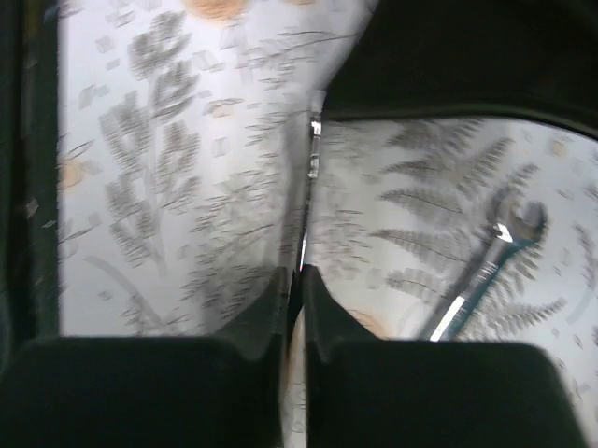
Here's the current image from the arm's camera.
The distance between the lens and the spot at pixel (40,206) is 14.3 cm.
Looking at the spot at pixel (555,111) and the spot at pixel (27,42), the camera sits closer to the spot at pixel (555,111).
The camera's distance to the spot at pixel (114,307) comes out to 14.2 cm.
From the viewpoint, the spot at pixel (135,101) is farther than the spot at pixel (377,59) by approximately 2.2 cm.
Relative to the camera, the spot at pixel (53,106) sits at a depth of 14.6 cm.
